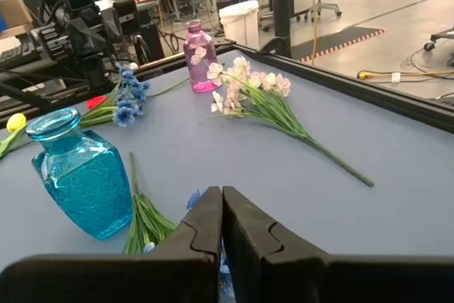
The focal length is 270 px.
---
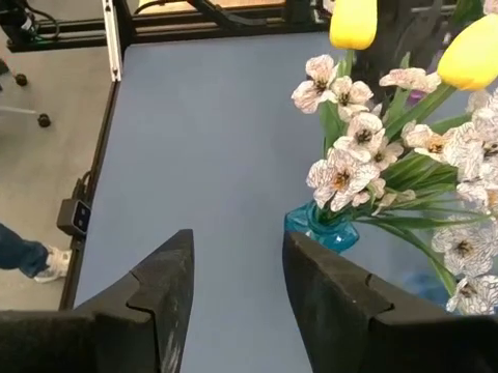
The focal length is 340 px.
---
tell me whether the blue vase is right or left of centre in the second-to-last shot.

Left

